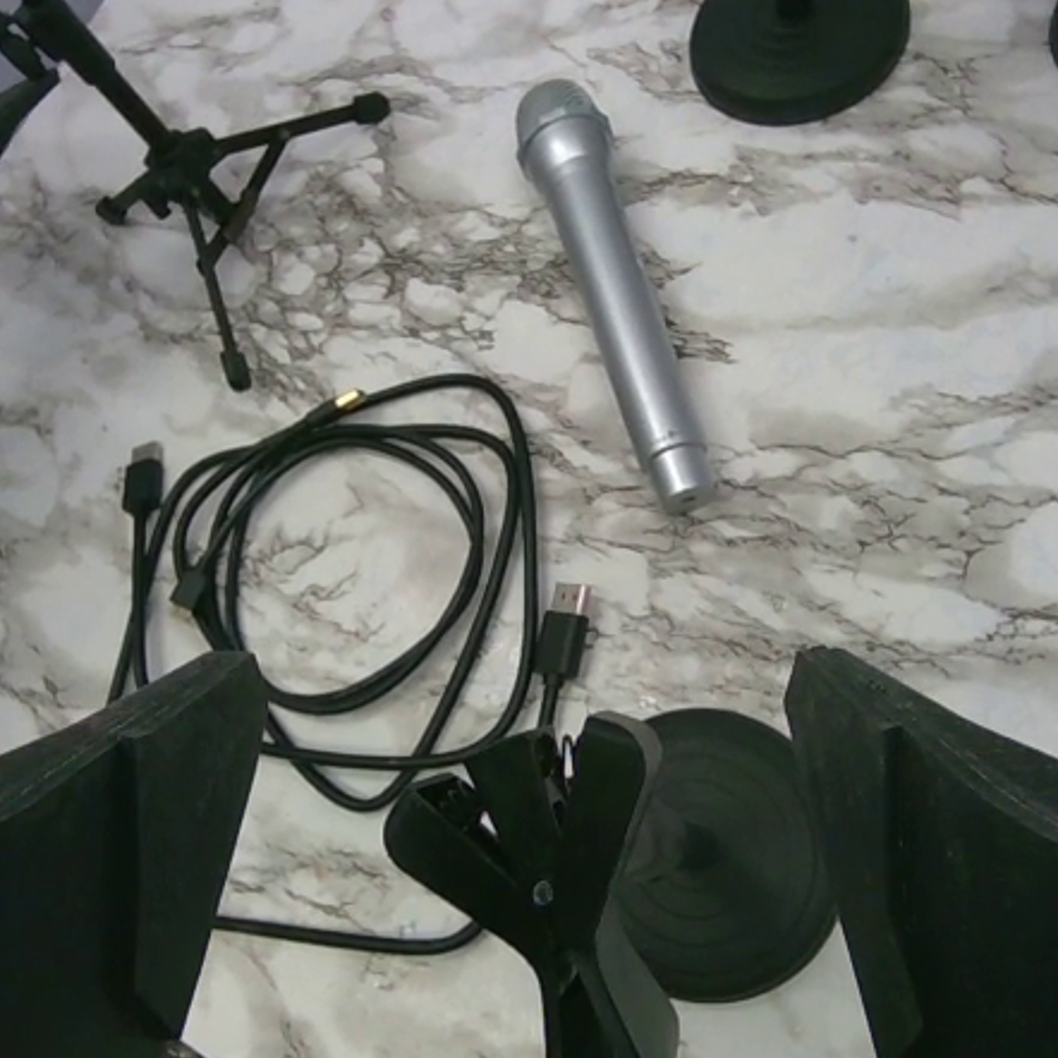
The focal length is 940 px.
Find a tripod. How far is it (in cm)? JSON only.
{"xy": [180, 156], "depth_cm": 50.7}
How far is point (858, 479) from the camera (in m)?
0.400
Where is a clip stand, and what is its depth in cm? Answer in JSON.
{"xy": [786, 44], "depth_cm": 46.6}
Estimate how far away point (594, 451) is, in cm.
44.1
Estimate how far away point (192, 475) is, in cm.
50.1
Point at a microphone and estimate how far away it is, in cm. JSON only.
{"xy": [563, 128], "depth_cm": 45.3}
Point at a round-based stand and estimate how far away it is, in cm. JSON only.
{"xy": [724, 898], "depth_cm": 34.8}
